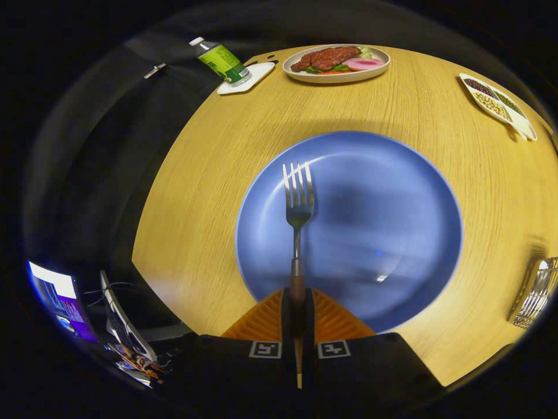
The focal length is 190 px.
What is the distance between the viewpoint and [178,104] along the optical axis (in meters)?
0.61

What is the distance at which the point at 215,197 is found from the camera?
25.4cm

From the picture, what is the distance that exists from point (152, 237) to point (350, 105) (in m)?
0.42

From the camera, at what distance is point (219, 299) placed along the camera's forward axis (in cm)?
20.7

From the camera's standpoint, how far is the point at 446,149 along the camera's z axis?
0.442ft

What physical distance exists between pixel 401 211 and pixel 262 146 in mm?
193

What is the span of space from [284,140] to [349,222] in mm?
145

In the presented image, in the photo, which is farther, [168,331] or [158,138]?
[168,331]

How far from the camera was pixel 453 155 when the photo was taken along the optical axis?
0.13 m

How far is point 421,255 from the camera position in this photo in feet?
0.40

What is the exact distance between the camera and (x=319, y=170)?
0.18 metres

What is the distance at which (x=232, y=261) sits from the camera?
212 mm

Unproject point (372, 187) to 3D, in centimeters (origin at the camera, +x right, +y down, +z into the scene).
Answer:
(8.5, -2.4, 15.9)

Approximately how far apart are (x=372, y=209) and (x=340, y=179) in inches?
1.75

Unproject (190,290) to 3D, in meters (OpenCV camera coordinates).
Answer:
(-0.132, 0.131, 0.234)

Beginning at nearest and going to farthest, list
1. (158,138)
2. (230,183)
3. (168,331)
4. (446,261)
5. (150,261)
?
(446,261) < (230,183) < (150,261) < (158,138) < (168,331)

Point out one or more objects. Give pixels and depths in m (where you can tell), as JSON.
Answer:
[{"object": "white coaster", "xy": [249, 82], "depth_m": 0.330}, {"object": "lit screen", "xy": [62, 299]}, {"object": "bottle", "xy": [221, 60]}, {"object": "round wooden table", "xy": [202, 192], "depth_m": 0.272}, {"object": "blue plate", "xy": [387, 192], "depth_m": 0.150}, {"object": "white divided dish", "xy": [499, 105]}]

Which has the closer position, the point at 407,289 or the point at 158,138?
the point at 407,289
